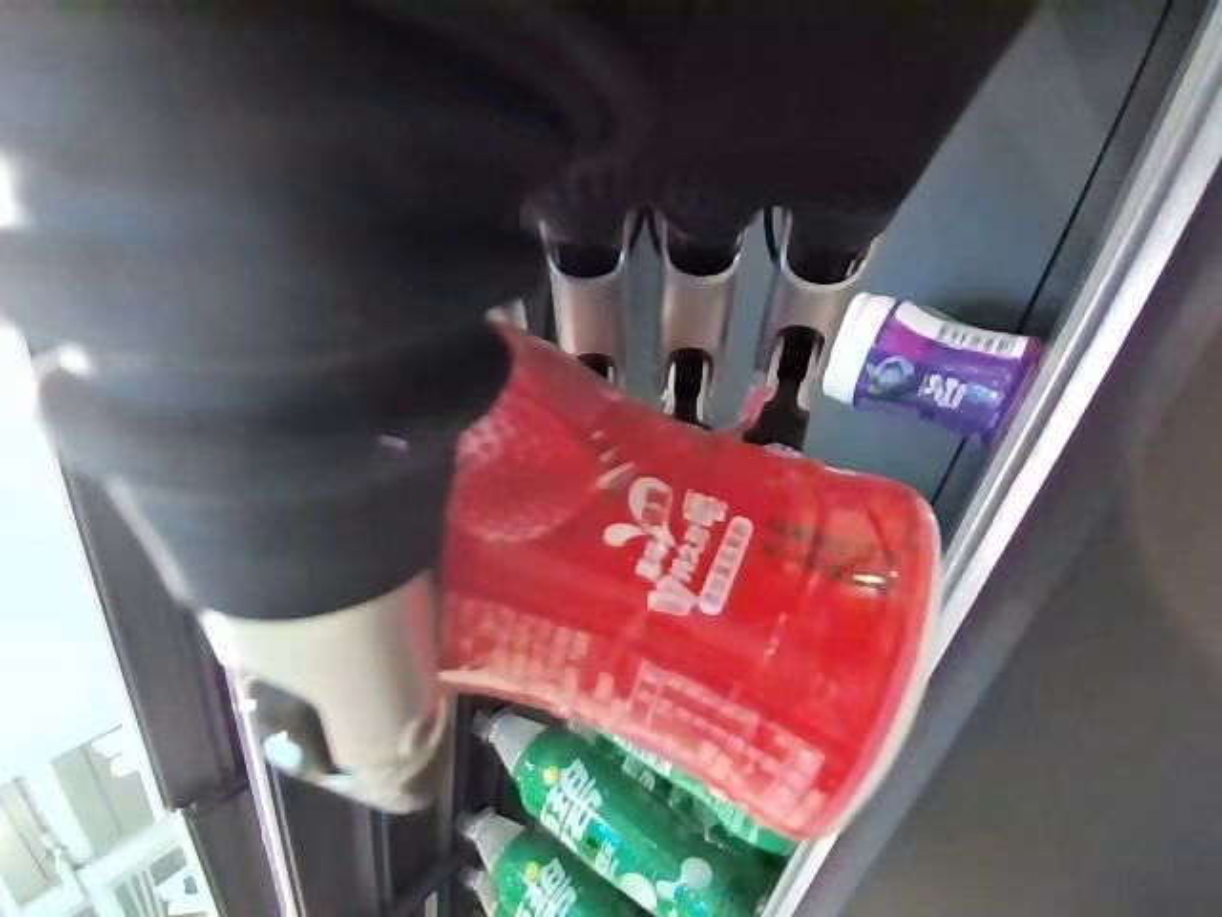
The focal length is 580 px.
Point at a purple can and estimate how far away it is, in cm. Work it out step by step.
Position in the image: (902, 358)
Edge pixels: (917, 414), (945, 319)
Size in the image = √((945 − 917)² + (414 − 319)²) = 99 px
Physical size ≈ 6.2 cm
Distance = focal length × physical size / size in the image = 580 × 6.2 / 99 = 36.3 cm
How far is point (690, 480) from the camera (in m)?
0.09
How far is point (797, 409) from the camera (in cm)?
14.7
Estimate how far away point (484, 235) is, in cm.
5.3
